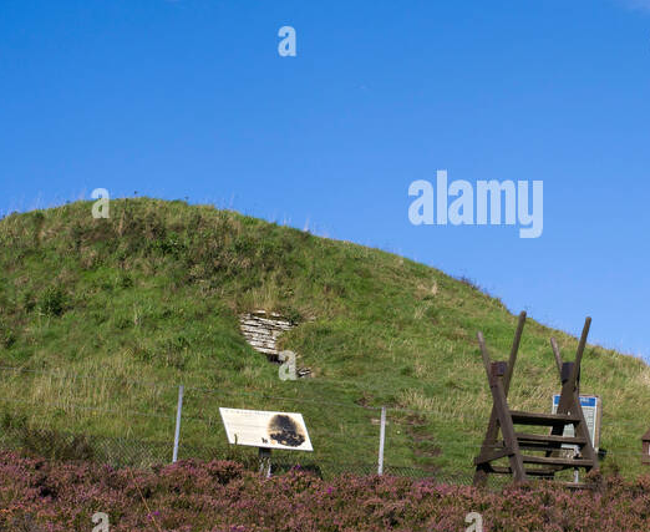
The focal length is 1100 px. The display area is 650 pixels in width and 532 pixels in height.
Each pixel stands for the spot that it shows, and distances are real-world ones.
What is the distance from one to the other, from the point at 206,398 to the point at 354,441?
4938 millimetres

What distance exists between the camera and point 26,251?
45.8m

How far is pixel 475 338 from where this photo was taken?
42.6m

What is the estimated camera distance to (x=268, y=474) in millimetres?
20766

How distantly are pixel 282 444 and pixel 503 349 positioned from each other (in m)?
19.4

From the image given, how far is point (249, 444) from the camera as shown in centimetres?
2339

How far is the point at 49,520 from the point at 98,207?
3657 centimetres

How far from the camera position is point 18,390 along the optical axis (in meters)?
31.2

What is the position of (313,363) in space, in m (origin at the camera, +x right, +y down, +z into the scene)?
(-0.35, 3.35, 38.29)

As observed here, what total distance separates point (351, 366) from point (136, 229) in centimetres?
1374

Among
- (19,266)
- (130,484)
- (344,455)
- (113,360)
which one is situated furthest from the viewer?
(19,266)

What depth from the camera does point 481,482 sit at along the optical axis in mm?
21636

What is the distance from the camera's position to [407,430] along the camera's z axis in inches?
1248

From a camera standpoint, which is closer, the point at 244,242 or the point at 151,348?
the point at 151,348

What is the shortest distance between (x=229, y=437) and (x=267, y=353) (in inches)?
627

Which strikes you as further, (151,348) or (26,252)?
(26,252)

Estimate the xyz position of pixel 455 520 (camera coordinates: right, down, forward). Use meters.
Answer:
(1.90, 3.71, 15.98)

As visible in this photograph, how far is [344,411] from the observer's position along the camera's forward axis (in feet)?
108

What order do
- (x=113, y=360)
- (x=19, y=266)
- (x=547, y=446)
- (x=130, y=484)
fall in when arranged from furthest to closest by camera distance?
(x=19, y=266)
(x=113, y=360)
(x=547, y=446)
(x=130, y=484)

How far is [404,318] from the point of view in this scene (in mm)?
43484

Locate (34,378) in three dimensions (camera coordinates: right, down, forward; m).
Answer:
(-8.00, 3.14, 32.22)

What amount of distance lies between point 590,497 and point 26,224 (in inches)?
1359
